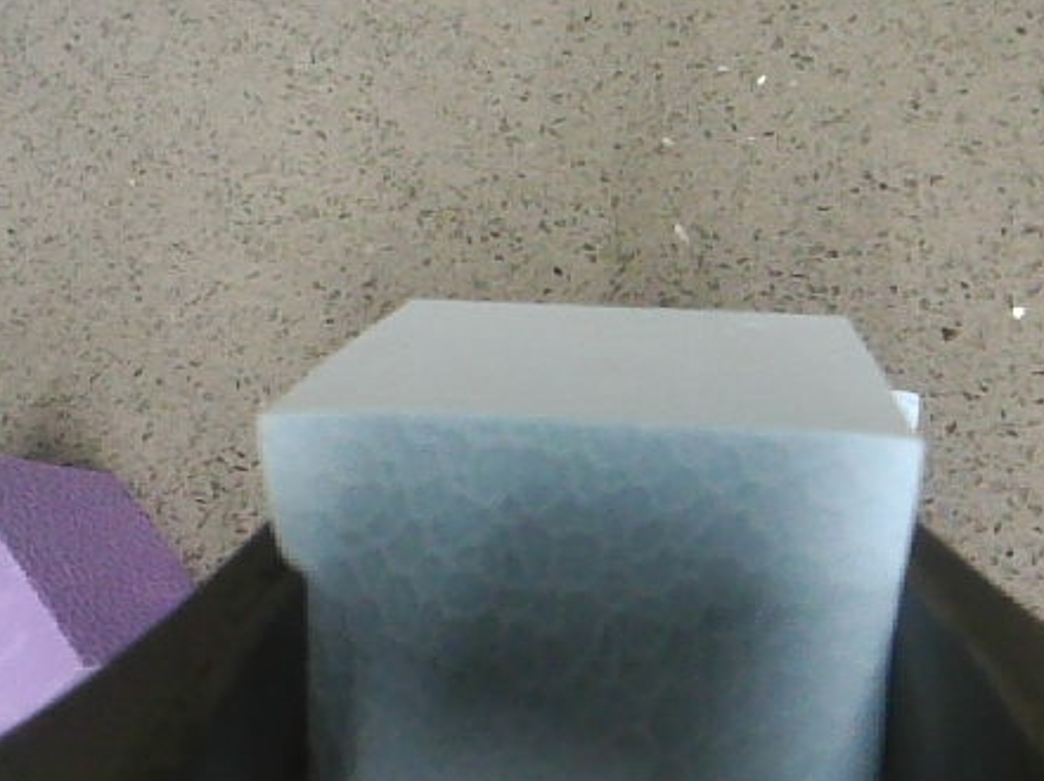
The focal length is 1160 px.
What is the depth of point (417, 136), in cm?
30.7
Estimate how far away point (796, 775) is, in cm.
10.2
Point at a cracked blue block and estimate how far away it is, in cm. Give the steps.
Location: (597, 543)
Edges: (311, 622), (893, 622)
Span in the image = 893 - 311 = 582 px
True span ≈ 5.0 cm
Depth = focal length × true span / span in the image = 1160 × 5.0 / 582 = 10.0 cm
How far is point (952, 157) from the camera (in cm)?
27.3
